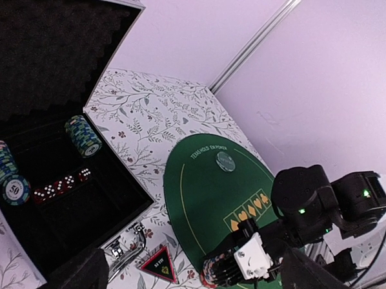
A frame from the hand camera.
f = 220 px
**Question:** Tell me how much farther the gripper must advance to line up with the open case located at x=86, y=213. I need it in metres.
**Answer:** 0.142 m more.

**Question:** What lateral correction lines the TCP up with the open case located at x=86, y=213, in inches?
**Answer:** I'd say 5.8 in left.

